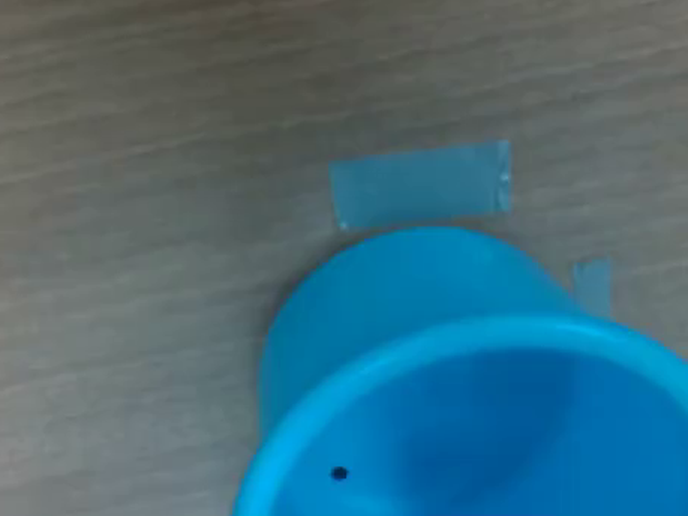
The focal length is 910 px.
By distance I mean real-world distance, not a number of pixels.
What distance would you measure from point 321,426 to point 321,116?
8.3 centimetres

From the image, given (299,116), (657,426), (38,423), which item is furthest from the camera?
(38,423)

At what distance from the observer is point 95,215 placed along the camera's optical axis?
8.50 inches

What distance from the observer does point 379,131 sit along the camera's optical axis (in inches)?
8.56

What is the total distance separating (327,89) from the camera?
212mm

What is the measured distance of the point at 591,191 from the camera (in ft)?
0.755

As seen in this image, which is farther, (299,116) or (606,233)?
(606,233)

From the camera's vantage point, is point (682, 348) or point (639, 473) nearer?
point (639, 473)

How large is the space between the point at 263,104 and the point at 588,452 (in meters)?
0.114

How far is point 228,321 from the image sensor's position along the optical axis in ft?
0.756

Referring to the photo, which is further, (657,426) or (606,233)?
(606,233)

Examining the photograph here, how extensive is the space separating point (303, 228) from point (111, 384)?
64 mm

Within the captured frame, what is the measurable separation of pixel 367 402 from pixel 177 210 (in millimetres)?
70

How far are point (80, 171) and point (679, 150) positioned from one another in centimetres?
14.4

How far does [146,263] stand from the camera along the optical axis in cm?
22.2

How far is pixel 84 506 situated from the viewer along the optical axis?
24.5 centimetres

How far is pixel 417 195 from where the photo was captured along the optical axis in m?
0.224

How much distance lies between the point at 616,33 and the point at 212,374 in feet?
0.421

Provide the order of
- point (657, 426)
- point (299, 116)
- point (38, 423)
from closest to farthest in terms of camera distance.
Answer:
1. point (657, 426)
2. point (299, 116)
3. point (38, 423)

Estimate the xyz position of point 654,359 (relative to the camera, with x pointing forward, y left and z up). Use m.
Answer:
(0.161, -0.054, -0.018)

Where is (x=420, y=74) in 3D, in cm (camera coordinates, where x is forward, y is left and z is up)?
(21.4, -1.8, 4.2)

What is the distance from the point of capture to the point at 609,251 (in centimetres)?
23.7

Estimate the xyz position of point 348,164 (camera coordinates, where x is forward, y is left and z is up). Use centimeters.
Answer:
(21.9, -0.1, 2.2)
